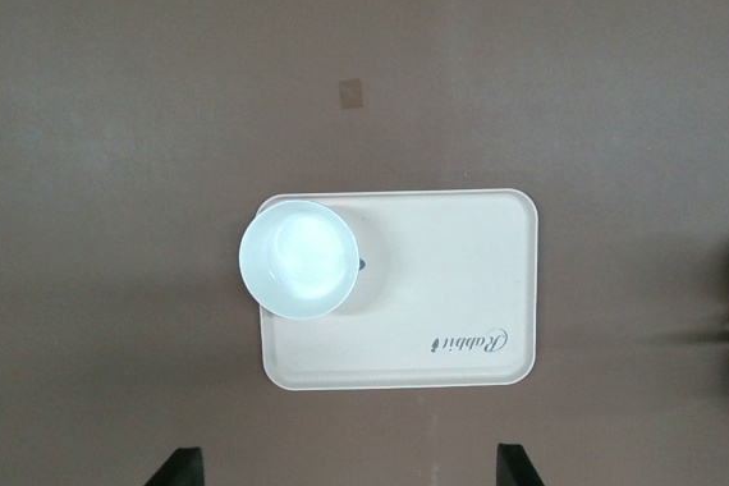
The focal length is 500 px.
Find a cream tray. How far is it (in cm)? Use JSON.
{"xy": [463, 276], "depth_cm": 55.1}
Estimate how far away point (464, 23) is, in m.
0.513
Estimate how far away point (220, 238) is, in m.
0.545
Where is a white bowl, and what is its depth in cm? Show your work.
Location: (299, 258)
Opposite edges: (239, 259), (358, 259)
Apparent span = 358 − 239 = 119 px
True span ≈ 11.8 cm
Depth = focal length × true span / apparent span = 500 × 11.8 / 119 = 49.6 cm
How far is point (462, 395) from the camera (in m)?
0.572
